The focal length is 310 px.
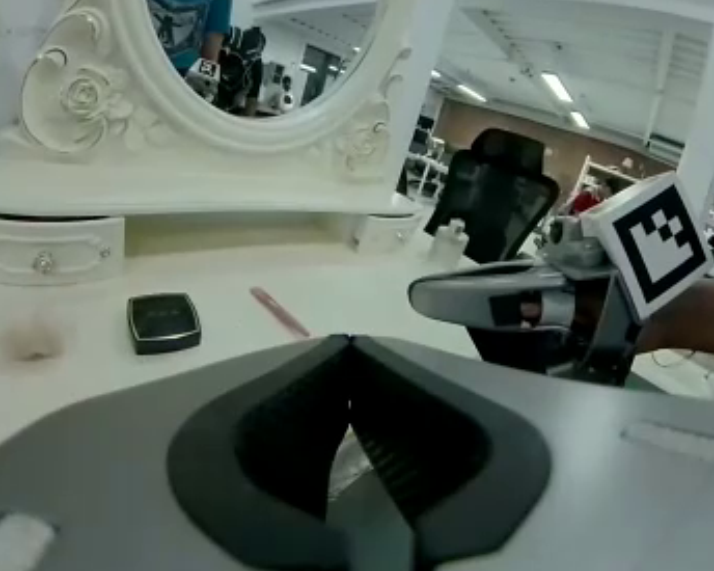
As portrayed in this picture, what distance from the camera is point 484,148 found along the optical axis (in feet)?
4.24

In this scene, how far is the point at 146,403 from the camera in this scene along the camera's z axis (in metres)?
0.07

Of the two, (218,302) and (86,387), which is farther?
(218,302)

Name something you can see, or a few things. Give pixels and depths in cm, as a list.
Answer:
- black office chair (492,208): 129.3 cm
- compact (165,322): 28.1 cm

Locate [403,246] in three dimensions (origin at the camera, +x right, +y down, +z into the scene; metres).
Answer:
(0.100, -0.082, 0.664)

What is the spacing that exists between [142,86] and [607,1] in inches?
111.72

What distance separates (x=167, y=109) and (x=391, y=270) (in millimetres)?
446

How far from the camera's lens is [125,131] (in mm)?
327

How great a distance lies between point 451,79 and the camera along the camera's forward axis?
377.7cm

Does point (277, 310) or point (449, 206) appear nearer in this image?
point (277, 310)

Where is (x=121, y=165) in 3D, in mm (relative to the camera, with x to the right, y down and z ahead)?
(-330, -147, 348)

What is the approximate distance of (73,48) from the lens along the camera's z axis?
220 mm

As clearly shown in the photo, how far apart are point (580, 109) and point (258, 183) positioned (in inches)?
214.13

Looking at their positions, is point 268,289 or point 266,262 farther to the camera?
point 266,262

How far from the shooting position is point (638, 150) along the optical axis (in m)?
3.76

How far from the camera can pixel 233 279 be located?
0.41 m

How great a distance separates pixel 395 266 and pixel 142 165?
1.491ft

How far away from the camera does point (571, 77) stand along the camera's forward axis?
123.25 inches
